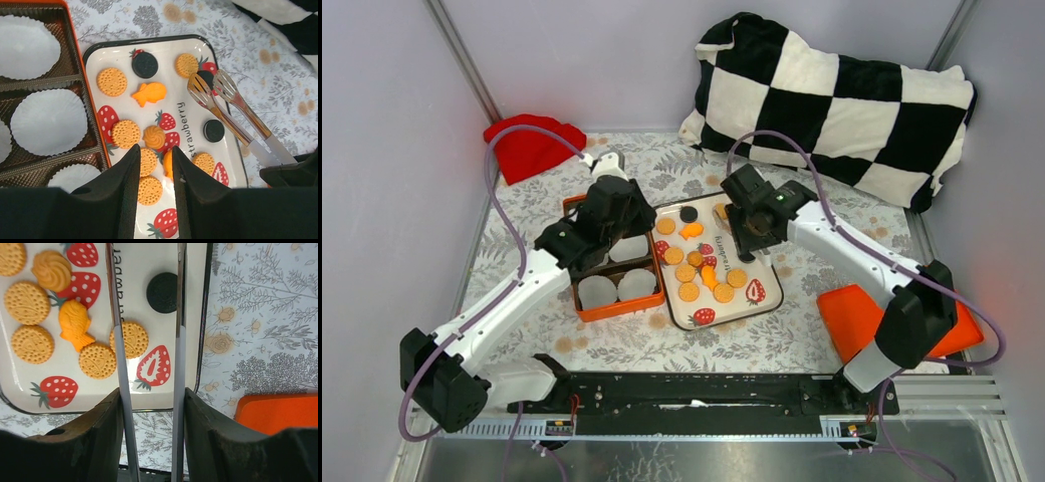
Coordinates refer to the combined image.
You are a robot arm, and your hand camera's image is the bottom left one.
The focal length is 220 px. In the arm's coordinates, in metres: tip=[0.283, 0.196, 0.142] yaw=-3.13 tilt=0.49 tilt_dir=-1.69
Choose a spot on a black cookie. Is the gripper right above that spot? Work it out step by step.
Black cookie: pixel (162, 291)
Where the gripper would land: (147, 341)
Error right in the picture ≈ 0.019 m
Error up in the picture ≈ 0.059 m
Picture right, in the arm's axes = (cos(yaw), sin(yaw)) = (cos(-3.13), sin(-3.13)) = (-1.000, -0.012)
Picture up, in the arm's axes = (-sin(yaw), cos(yaw)) = (0.012, -1.000)
Move = error right * picture right + error up * picture up = 0.019 * (-1.000, -0.012) + 0.059 * (0.012, -1.000) = (-0.018, -0.059) m
Goal = tip + move = (0.283, 0.196) + (-0.018, -0.059) = (0.265, 0.137) m
Distance to move = sqrt((-0.018)^2 + (-0.059)^2) = 0.062 m
Lined up (within 0.02 m)? 0.062 >= 0.02, so no
